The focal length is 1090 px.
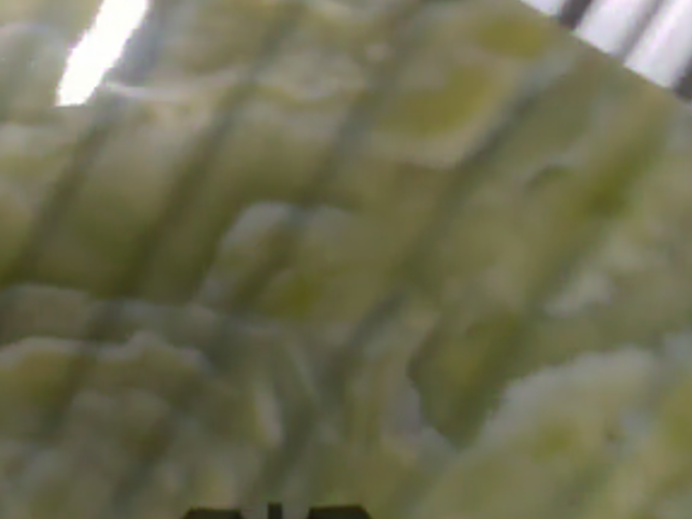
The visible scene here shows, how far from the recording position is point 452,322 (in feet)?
1.124

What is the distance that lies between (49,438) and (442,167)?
174mm

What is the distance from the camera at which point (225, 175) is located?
0.365 metres

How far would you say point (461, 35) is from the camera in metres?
0.338

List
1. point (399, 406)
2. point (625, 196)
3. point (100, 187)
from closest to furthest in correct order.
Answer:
point (625, 196) < point (399, 406) < point (100, 187)

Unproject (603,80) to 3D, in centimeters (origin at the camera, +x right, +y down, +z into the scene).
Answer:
(7.6, -5.3, 32.5)

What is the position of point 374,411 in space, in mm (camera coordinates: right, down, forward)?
(9, 49, 352)

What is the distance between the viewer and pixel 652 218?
12.70 inches

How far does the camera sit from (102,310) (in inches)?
15.08

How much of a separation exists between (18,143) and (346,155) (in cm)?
12.5

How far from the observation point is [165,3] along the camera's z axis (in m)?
0.369

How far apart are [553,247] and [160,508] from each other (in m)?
0.163

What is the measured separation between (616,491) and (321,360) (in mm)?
98

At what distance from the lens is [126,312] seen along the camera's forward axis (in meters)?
0.380

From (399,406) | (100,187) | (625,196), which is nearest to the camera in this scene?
(625,196)

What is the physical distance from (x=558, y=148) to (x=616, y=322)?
0.054 metres

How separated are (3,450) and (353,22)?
0.201m

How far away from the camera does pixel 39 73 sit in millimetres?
385

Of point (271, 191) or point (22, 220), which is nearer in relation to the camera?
point (271, 191)

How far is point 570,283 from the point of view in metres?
0.331

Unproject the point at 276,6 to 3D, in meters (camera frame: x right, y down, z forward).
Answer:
(-0.023, -0.084, 0.356)

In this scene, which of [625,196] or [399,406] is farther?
[399,406]

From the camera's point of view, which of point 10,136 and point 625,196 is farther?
point 10,136
